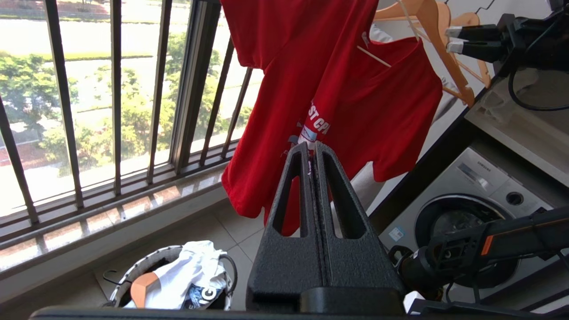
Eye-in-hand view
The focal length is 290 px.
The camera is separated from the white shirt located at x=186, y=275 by 38 inches.
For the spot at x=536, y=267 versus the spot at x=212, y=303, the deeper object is the spot at x=536, y=267.
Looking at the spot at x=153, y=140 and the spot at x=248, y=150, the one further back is the spot at x=153, y=140.
